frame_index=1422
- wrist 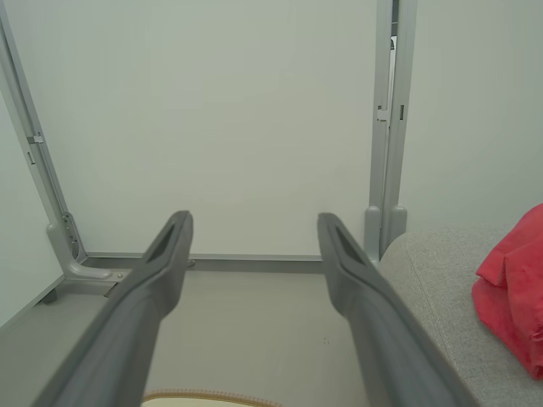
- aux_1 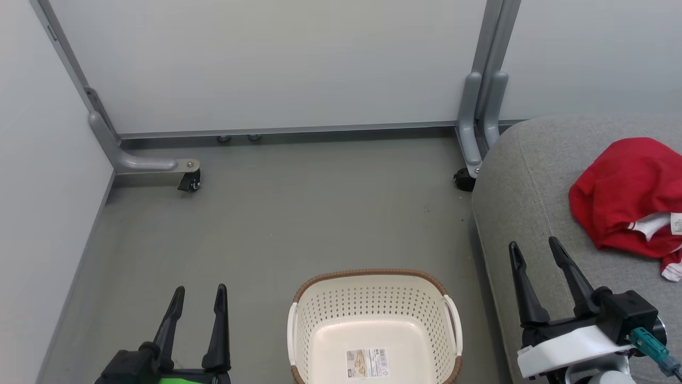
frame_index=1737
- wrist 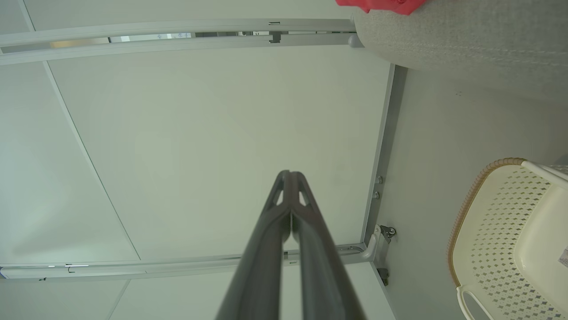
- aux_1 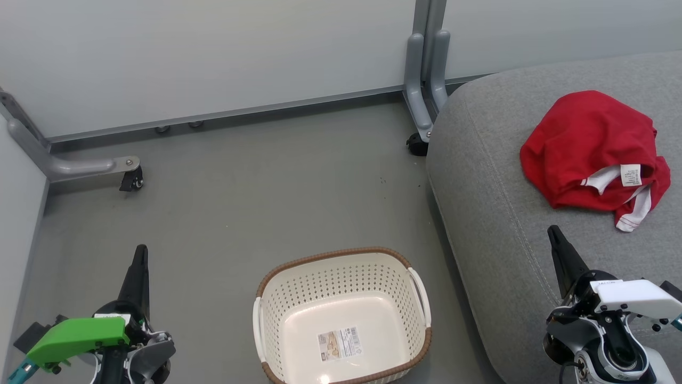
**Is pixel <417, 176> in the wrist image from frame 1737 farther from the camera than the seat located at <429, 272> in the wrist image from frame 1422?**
yes

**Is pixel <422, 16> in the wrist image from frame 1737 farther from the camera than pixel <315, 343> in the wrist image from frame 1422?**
no

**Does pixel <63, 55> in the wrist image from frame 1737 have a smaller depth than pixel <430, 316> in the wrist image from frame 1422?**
no

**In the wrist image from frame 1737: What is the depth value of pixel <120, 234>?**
~103.4 cm

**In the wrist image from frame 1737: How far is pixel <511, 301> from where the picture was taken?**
~37.4 cm

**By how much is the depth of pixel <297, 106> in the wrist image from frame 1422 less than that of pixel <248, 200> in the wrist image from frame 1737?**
19.7 cm

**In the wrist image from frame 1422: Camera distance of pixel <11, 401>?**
~63.9 cm

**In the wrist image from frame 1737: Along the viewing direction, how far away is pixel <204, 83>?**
~75.6 cm

